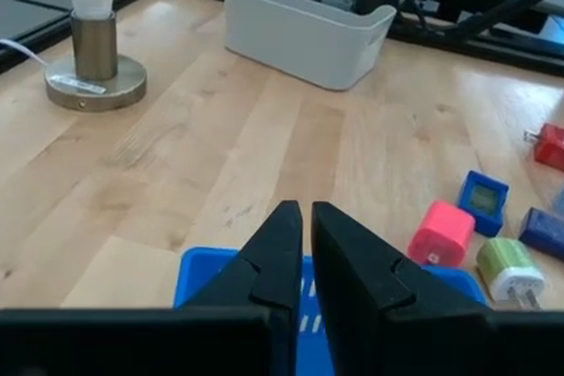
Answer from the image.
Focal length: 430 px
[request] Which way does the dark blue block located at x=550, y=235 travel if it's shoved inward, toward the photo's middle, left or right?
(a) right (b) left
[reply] b
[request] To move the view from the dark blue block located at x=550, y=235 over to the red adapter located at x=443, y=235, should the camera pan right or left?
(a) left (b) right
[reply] a
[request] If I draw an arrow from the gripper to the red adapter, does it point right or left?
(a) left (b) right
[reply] b
